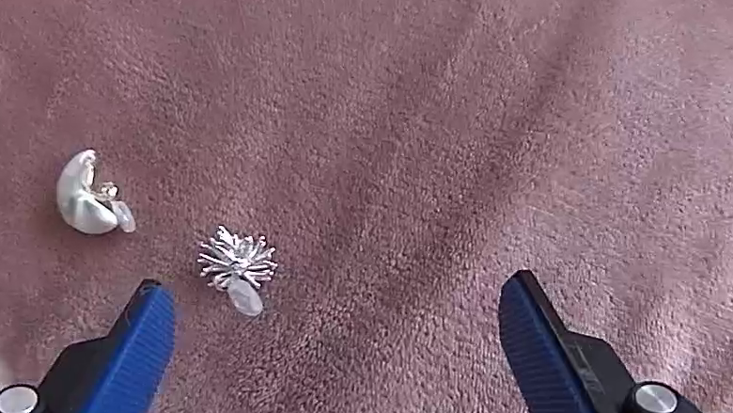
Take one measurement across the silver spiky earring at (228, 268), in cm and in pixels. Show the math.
Physical span ≈ 2.1 cm
Edge pixels: (196, 258), (268, 281)
Apparent span = √((268 - 196)² + (281 - 258)²) = 76 px
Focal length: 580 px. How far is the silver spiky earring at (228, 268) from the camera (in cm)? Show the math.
Depth = focal length · physical span / apparent span = 580 · 2.1 / 76 = 16.0 cm
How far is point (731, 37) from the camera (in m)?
0.165
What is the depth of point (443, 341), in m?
0.143
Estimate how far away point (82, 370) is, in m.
0.083
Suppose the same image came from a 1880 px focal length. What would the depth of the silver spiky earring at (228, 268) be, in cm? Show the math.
Depth = focal length · physical span / apparent span = 1880 · 2.1 / 76 = 51.9 cm
